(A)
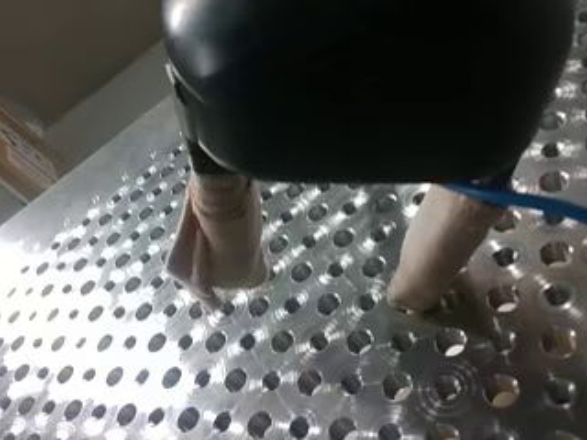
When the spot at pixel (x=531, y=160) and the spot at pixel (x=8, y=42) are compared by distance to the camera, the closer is the spot at pixel (x=531, y=160).
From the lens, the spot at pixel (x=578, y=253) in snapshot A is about 16 centimetres away.
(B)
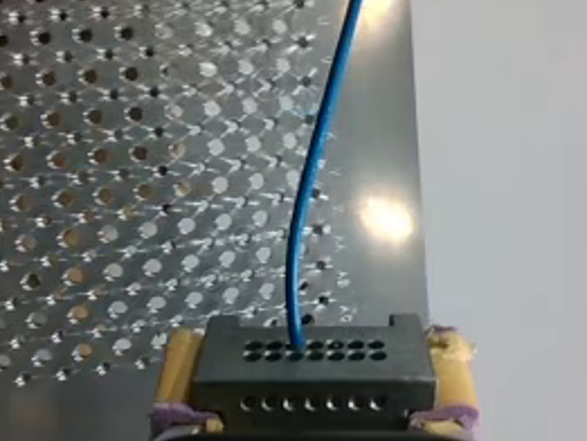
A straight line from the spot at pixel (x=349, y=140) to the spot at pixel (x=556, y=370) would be 20 centimetres long.
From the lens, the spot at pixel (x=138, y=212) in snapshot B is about 36 centimetres away.
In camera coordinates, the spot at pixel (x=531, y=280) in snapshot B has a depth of 41 centimetres.
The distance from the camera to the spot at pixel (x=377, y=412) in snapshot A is 15 centimetres.
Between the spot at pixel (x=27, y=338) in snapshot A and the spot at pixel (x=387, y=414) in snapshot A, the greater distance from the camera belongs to the spot at pixel (x=27, y=338) in snapshot A.
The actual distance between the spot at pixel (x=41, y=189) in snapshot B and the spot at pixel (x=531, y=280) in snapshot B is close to 28 centimetres.
